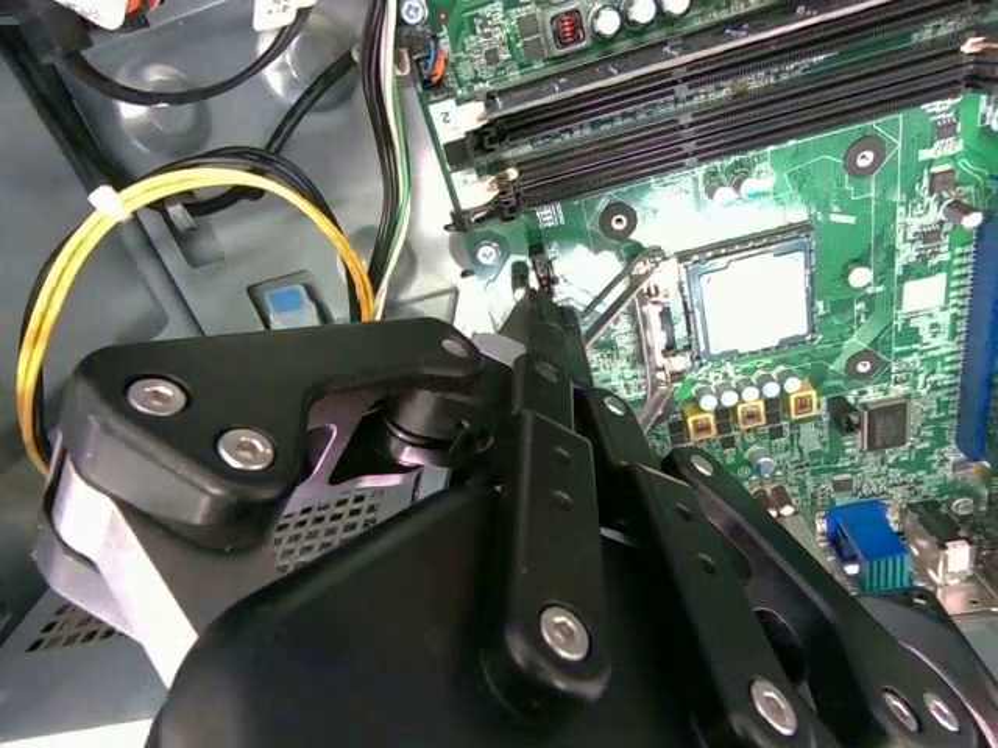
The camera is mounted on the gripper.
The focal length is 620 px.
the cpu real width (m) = 0.038
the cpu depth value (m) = 0.202
